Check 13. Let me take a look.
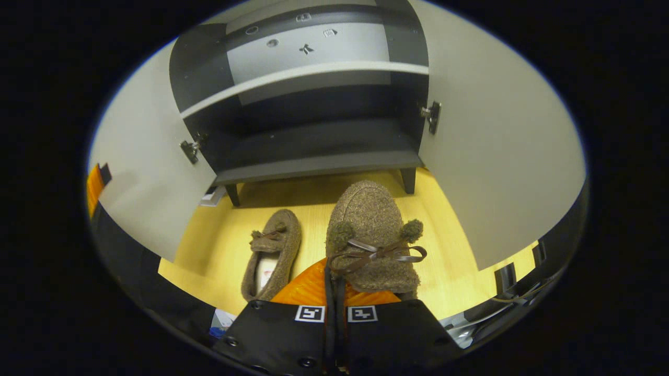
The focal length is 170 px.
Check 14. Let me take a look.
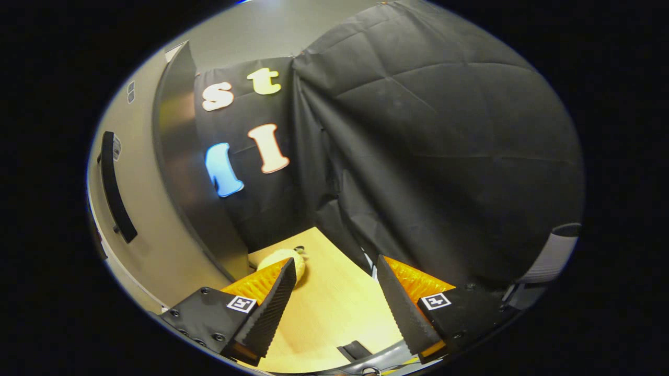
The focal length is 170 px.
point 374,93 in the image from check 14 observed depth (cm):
53.9
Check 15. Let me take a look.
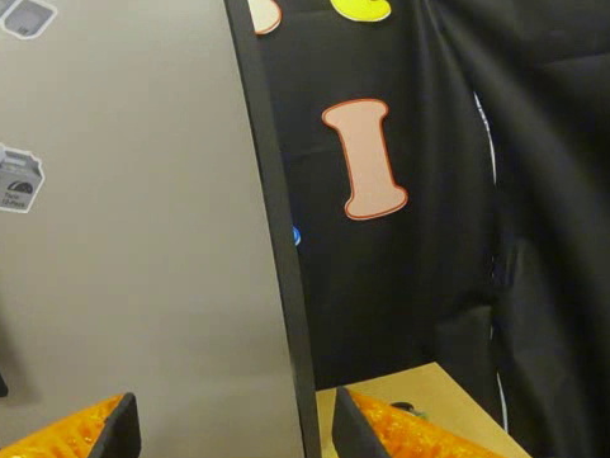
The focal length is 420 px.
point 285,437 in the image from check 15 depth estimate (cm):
31.7
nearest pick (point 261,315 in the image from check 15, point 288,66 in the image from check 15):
point 261,315 in the image from check 15
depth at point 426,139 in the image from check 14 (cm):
47.2
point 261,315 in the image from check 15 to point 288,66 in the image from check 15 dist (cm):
72.9
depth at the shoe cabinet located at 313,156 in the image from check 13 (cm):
32.3
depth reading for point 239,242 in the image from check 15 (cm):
27.3
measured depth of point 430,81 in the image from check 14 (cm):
35.1
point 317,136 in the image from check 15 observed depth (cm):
87.1
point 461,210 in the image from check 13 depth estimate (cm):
17.8
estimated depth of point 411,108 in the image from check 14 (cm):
46.2
